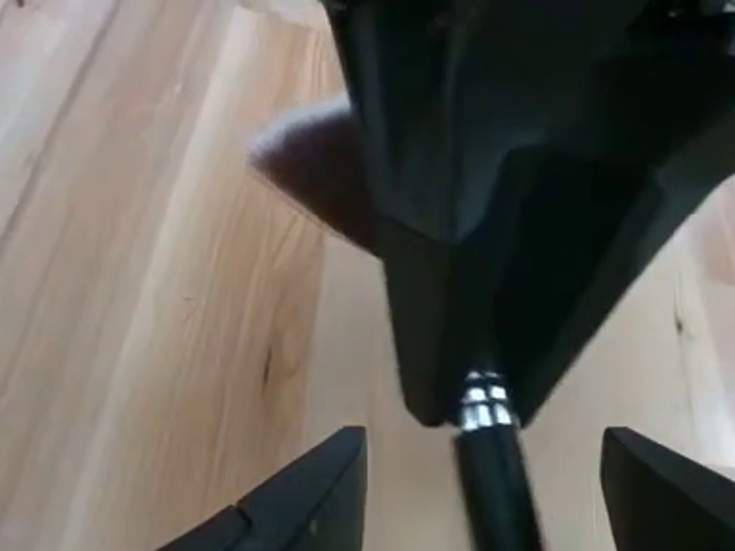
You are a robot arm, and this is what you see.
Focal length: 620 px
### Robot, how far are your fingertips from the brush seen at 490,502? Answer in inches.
0.6 inches from the fingertips.

